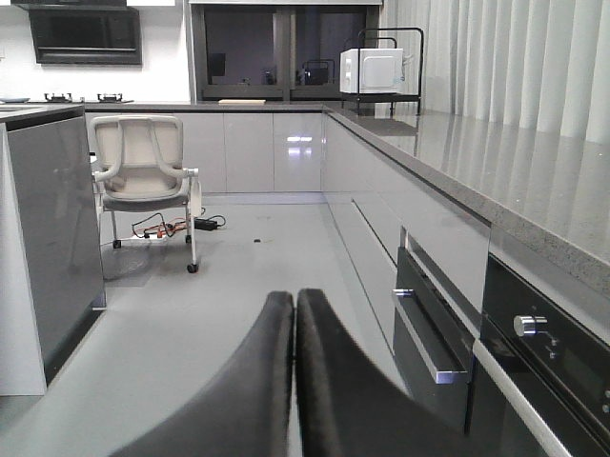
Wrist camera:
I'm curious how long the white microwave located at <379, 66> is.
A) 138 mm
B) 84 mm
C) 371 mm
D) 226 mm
C

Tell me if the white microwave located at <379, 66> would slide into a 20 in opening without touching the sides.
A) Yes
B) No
A

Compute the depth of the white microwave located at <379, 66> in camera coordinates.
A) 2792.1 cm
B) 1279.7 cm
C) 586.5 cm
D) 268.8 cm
D

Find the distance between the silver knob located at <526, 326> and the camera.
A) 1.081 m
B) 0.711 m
B

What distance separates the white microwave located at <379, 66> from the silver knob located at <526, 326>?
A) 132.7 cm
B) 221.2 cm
B

